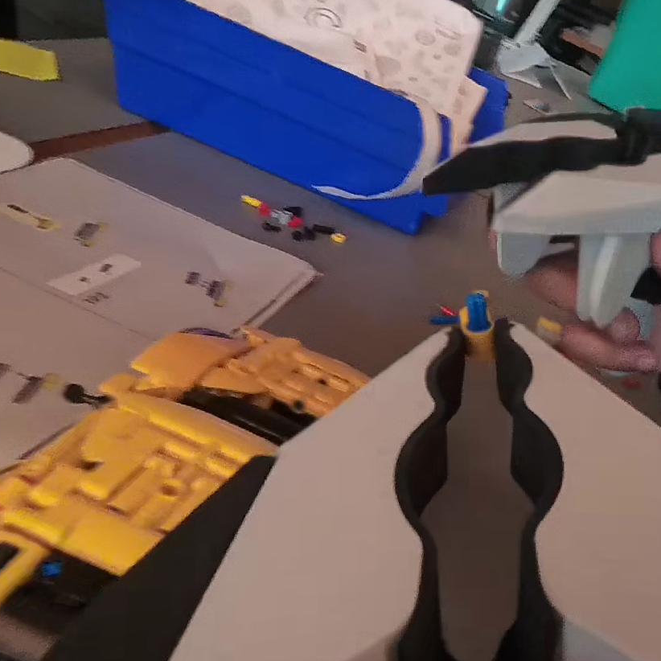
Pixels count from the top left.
the point at (x=528, y=483) distance to camera:
102 mm
straight-line distance the point at (x=462, y=649) to the point at (x=453, y=233):
393 mm
depth of the point at (x=462, y=649):
240 mm
range the point at (x=99, y=428) to the point at (x=319, y=268):
265 mm
camera-to-point at (x=453, y=233) distance:
568 mm
the point at (x=252, y=618) distance from viewpoint:
73 mm
depth reading for the point at (x=351, y=505):
86 mm
